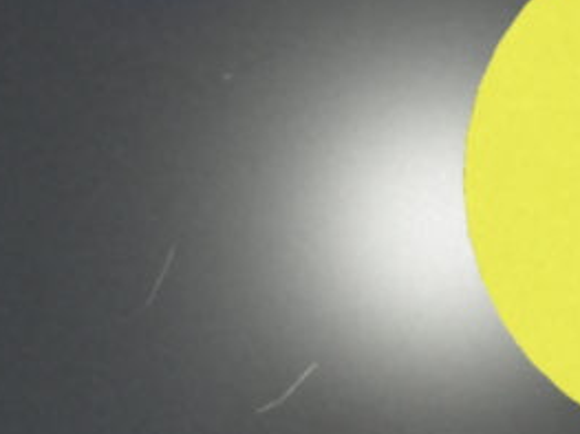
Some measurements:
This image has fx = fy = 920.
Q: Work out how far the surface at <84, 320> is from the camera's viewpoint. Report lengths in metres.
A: approximately 0.164 m
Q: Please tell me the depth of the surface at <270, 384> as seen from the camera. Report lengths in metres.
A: approximately 0.160 m
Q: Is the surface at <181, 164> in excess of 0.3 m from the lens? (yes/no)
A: no
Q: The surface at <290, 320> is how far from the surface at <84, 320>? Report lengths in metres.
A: approximately 0.038 m
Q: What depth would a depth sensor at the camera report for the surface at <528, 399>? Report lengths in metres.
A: approximately 0.155 m
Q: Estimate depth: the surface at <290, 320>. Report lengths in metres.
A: approximately 0.160 m
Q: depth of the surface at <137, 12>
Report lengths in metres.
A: approximately 0.164 m
